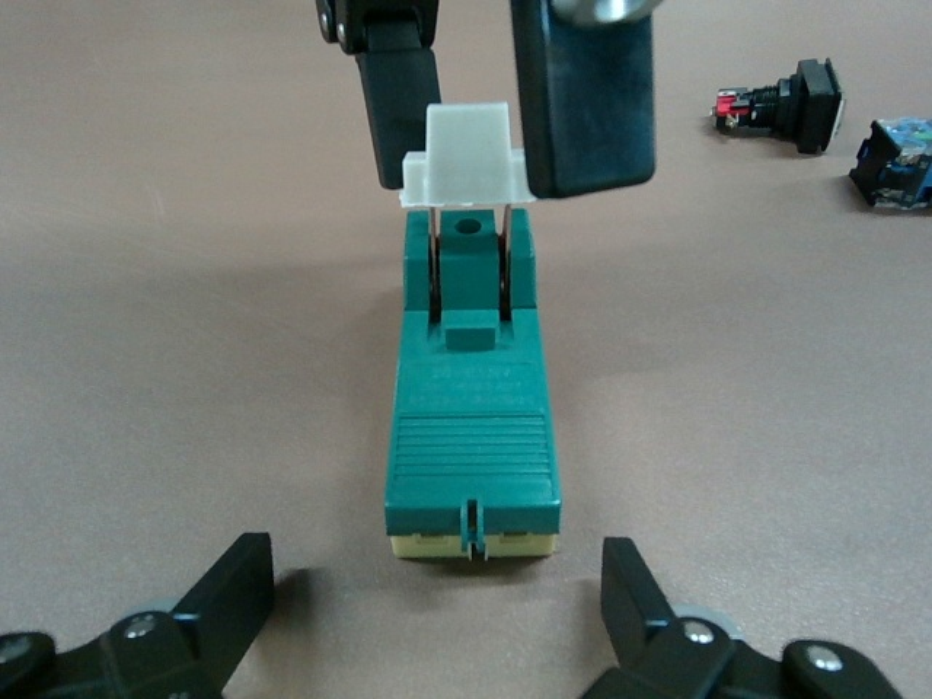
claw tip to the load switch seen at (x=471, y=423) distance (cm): 4.8
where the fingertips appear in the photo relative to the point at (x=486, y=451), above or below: below
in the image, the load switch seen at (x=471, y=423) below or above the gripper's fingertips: above
